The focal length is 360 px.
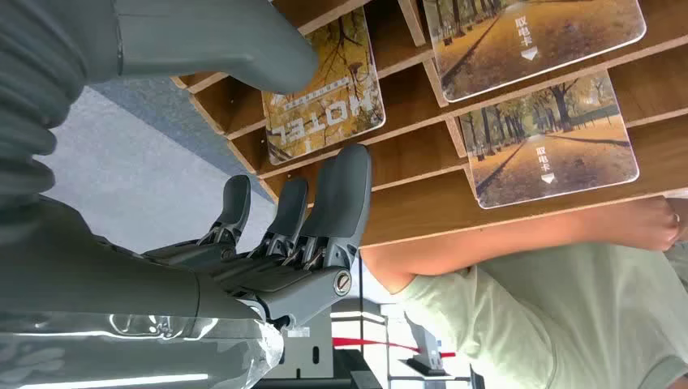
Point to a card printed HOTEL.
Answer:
[324,85]

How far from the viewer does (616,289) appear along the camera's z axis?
20.87 inches

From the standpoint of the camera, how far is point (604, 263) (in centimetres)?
54.3

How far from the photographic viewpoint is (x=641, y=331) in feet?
1.692
